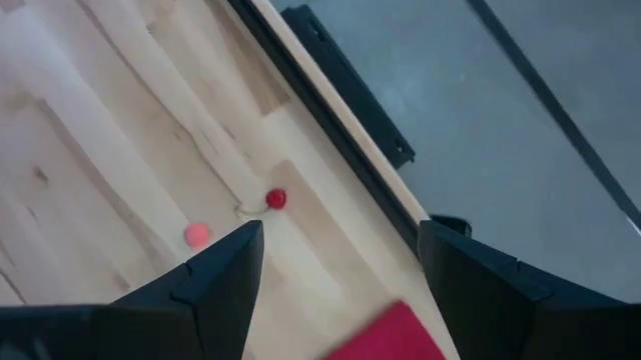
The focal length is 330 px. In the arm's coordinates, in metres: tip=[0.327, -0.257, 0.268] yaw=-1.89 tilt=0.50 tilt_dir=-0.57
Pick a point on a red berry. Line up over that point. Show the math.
Red berry: pixel (275, 198)
Going straight down, the gripper lands at: (296, 223)
Offset right in the image ≈ -0.025 m
Offset up in the image ≈ 0.028 m
Image right, in the arm's axes = (cos(yaw), sin(yaw)) = (cos(-1.89), sin(-1.89)) = (-0.314, -0.949)
Image up, in the arm's axes = (-sin(yaw), cos(yaw)) = (0.949, -0.314)
Move = offset right × image right + offset up × image up = -0.025 × (-0.314, -0.949) + 0.028 × (0.949, -0.314) = (0.034, 0.015) m
New position = tip + move = (0.327, -0.257) + (0.034, 0.015) = (0.361, -0.242) m
Distance to move = √(0.034² + 0.015²) = 0.037 m
Lined up before moving (within 0.02 m)? 0.037 ≥ 0.02, so no
